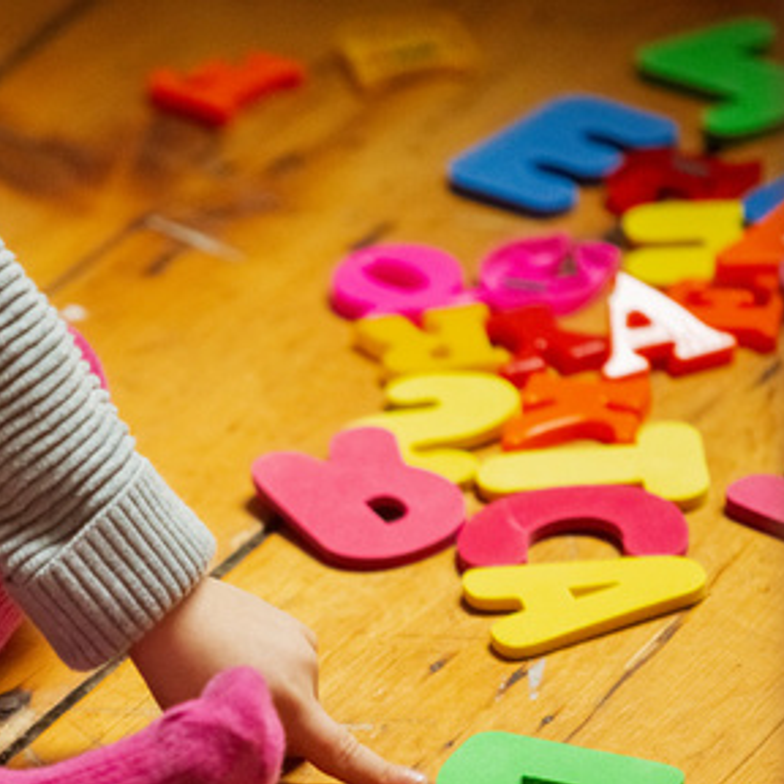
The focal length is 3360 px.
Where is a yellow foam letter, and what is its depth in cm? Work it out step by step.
Position in the image: (578, 597)
Edge pixels: (469, 605), (706, 581)
Size in pixels = √((706 - 469)² + (605 - 581)²) = 238 px
Actual size ≈ 7.9 cm
Distance = focal length · actual size / size in pixels = 3360 · 7.9 / 238 = 111.5 cm
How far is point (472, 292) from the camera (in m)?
1.298
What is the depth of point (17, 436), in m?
1.017
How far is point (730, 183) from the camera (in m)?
1.346
